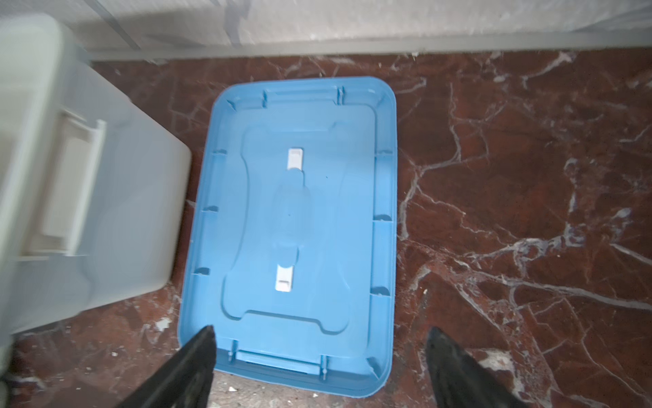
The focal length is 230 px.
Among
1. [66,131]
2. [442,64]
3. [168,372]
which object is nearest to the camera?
[168,372]

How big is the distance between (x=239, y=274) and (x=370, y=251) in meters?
0.16

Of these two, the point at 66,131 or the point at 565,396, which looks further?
the point at 565,396

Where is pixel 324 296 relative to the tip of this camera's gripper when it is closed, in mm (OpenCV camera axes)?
(9, 47, 168)

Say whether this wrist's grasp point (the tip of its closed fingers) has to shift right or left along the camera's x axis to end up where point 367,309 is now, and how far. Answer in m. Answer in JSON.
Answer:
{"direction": "right", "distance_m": 0.056}

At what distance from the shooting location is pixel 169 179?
0.29m

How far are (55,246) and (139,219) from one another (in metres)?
0.09

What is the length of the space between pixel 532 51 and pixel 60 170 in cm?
48.1

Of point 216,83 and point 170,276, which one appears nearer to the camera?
point 170,276

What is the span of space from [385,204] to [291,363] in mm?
197

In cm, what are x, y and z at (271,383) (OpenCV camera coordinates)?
(-5.0, 17.9, 24.7)

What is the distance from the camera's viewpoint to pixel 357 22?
0.32m

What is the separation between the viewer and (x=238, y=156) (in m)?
0.31

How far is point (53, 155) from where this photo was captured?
164 mm

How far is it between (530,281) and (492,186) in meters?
0.10

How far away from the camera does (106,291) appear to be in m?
0.23

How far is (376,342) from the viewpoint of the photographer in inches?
9.62

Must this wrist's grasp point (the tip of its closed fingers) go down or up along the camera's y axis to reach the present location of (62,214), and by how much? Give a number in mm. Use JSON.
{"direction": "up", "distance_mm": 44}

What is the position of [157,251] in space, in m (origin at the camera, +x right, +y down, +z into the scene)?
(-0.197, 0.053, 0.282)

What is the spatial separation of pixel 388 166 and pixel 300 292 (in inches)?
6.86

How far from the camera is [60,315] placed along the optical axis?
190 mm

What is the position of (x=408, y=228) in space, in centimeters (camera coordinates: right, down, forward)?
(10.4, 2.5, 26.4)

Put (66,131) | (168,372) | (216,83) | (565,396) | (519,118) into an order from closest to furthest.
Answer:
1. (168,372)
2. (66,131)
3. (565,396)
4. (519,118)
5. (216,83)

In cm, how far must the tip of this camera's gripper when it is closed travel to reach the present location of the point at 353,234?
18.0

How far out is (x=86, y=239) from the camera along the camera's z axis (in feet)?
0.66

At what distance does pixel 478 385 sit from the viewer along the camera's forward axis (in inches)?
2.51

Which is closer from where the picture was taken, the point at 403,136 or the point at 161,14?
the point at 403,136
